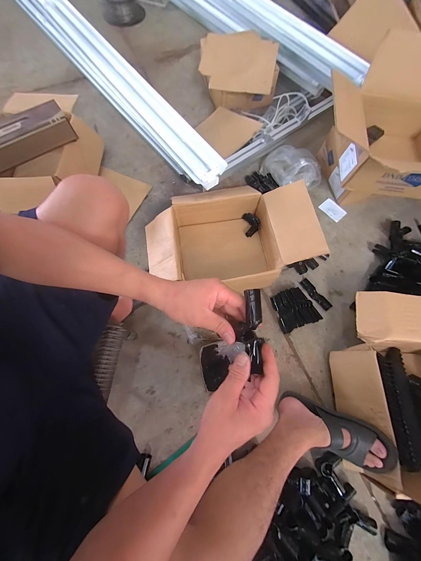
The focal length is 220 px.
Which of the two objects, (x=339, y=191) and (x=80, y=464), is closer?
(x=80, y=464)

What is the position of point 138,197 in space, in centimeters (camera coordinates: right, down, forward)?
(-28.8, -33.3, 89.4)

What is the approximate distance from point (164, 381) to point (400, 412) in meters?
0.708

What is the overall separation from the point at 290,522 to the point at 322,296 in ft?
2.021

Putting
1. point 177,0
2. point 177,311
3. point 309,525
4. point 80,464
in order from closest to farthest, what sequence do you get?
1. point 177,311
2. point 80,464
3. point 309,525
4. point 177,0

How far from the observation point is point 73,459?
1.203 ft

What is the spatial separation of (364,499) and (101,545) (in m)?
0.737

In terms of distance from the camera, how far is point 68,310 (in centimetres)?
41.2

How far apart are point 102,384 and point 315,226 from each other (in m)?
0.701

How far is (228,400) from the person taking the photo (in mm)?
284

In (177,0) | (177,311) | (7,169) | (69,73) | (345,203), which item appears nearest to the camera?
(177,311)

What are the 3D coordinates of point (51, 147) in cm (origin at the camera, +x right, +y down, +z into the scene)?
(-56.4, -47.3, 79.0)

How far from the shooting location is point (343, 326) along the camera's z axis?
758 mm

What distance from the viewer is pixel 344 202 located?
0.914 metres

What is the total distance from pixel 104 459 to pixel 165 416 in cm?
31.3

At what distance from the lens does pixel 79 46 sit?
1.042m

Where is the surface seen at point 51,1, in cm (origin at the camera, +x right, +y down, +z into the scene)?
(-73.9, -129.9, 103.8)

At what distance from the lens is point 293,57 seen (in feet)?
3.298

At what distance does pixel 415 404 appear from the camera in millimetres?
665

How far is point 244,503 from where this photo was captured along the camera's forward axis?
1.322ft

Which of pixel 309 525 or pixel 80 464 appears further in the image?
pixel 309 525

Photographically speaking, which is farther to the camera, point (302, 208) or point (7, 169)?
point (7, 169)

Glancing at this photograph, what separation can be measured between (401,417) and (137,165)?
1.278m
